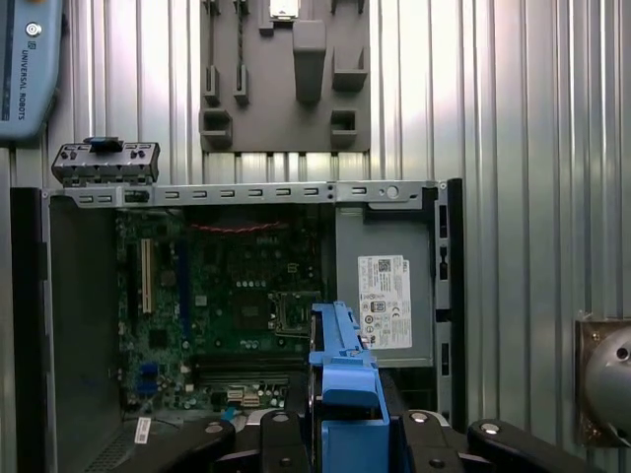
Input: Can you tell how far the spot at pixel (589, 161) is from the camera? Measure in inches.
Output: 19.2 inches, roughly.
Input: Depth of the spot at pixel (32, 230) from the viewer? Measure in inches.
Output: Somewhere near 12.1 inches.
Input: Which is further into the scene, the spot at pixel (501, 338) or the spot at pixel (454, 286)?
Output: The more distant is the spot at pixel (501, 338).
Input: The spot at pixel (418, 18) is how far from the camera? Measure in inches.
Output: Around 19.1 inches.
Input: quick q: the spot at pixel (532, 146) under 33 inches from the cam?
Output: yes
